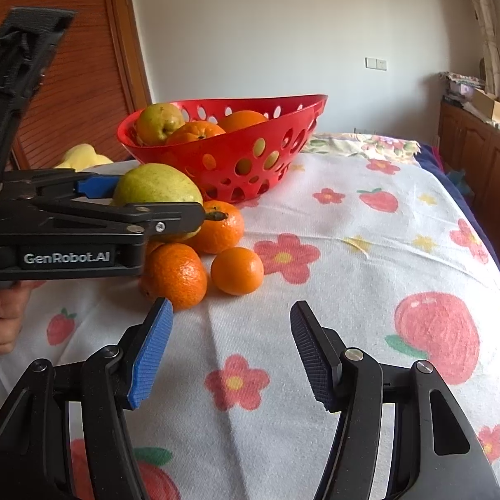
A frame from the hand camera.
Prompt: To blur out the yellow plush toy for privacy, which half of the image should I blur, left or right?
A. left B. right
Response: A.

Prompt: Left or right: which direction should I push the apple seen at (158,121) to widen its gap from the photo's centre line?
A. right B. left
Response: B.

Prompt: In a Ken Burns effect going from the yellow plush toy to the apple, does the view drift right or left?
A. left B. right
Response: B.

